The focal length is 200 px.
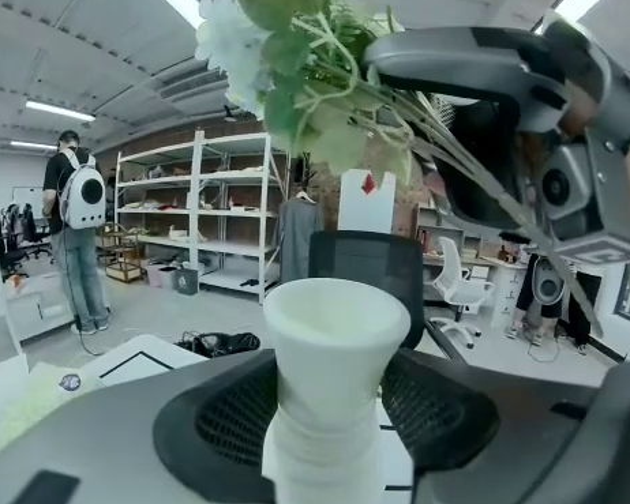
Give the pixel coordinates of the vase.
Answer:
(333, 401)

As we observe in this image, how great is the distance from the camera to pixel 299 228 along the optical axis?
6.986ft

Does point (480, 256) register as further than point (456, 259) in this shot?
Yes

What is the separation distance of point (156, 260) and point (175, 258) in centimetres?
37.0

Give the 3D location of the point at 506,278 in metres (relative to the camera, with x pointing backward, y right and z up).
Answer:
(-1.712, 2.066, -0.305)

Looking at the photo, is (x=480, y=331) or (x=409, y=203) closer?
(x=480, y=331)

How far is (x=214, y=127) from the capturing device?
2.680m

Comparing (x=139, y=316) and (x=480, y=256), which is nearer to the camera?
(x=139, y=316)

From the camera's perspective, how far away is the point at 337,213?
2.466m

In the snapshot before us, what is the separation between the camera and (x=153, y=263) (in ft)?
8.372

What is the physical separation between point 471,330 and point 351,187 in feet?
6.047

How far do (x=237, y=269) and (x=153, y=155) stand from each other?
2.082 meters

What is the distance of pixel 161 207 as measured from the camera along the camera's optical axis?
2383mm

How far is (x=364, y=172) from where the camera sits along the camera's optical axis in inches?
71.85

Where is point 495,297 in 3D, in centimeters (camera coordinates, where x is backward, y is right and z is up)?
(-182.4, 202.6, -53.4)

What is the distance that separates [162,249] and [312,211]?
8.696 feet

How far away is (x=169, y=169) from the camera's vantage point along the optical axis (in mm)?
2778

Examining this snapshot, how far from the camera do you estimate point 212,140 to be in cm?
205.6
